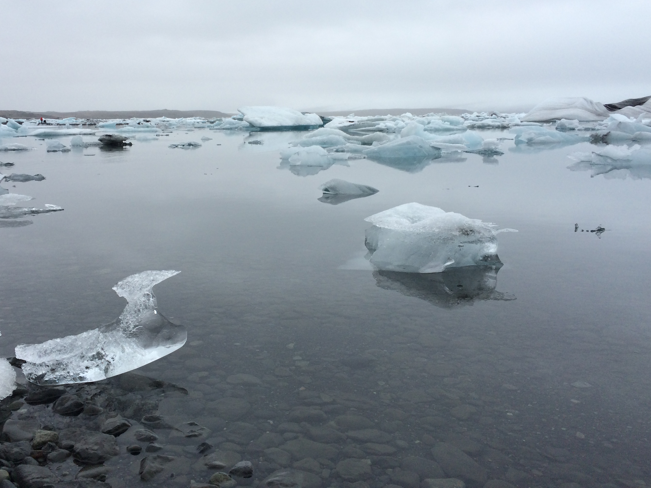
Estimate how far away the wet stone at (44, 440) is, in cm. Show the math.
Edges: (31, 440), (58, 440)
Physical size ≈ 8.6 cm
Size in the image = 58 - 31 = 27 px
Focal length ≈ 490 px
Depth = focal length * physical size / size in the image = 490 * 8.6 / 27 = 156.1 cm
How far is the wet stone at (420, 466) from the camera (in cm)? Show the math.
Edges: (401, 461), (444, 475)
Physical size ≈ 13.7 cm
Size in the image = sqrt((444 - 401)^2 + (475 - 461)^2) = 45 px
Depth = focal length * physical size / size in the image = 490 * 13.7 / 45 = 149.2 cm
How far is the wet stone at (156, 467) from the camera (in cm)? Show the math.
Edges: (140, 478), (173, 456)
Physical size ≈ 11.8 cm
Size in the image = sqrt((173 - 140)^2 + (478 - 456)^2) = 40 px
Depth = focal length * physical size / size in the image = 490 * 11.8 / 40 = 144.6 cm
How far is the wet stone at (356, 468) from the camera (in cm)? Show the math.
Edges: (335, 470), (371, 470)
Physical size ≈ 10.9 cm
Size in the image = 371 - 335 = 36 px
Depth = focal length * physical size / size in the image = 490 * 10.9 / 36 = 148.4 cm
